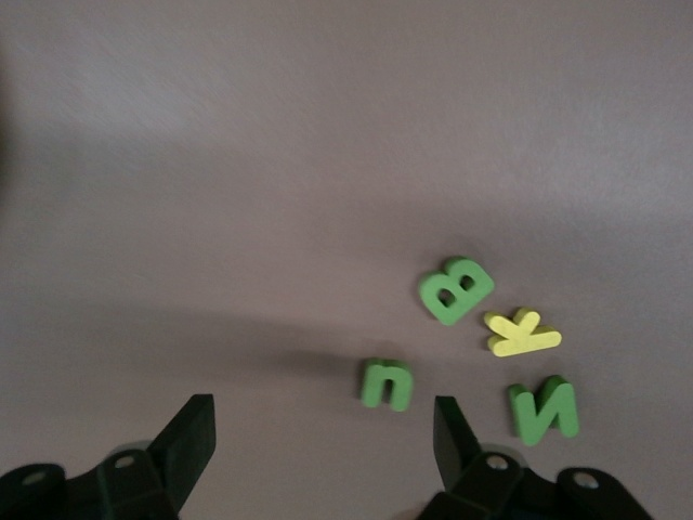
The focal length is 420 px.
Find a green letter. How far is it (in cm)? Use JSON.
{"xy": [381, 371], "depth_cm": 20.6}
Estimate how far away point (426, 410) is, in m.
0.22
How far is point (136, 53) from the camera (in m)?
0.18
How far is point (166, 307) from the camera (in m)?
0.20
